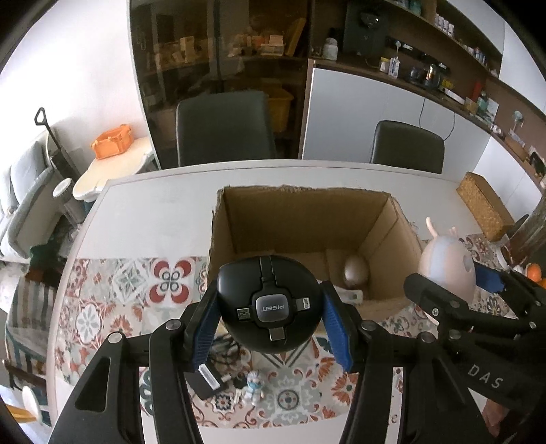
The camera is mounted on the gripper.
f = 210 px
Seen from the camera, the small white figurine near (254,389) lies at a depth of 0.22 meters.
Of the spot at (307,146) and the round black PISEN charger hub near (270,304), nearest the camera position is the round black PISEN charger hub near (270,304).
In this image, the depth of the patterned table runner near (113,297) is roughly 0.30 meters.
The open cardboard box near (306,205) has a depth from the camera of 0.27 meters.
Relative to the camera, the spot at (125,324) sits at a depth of 0.27 meters.
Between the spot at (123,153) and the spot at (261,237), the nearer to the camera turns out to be the spot at (261,237).
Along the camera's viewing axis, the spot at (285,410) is 0.21 meters out.
